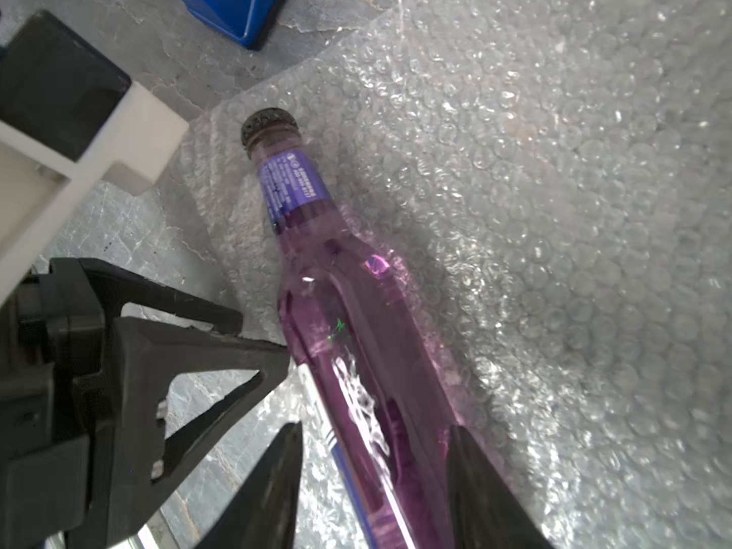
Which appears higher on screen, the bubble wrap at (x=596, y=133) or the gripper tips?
The bubble wrap at (x=596, y=133) is higher in the photo.
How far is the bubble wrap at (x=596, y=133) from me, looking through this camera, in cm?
I'd say 15.1 cm.
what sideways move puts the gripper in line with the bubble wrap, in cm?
Around 9.4 cm right.
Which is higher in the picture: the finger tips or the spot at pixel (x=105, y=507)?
The finger tips are higher in the picture.
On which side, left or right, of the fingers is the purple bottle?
Left, no doubt.
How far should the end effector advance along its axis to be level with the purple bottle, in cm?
Estimated 3.9 cm.
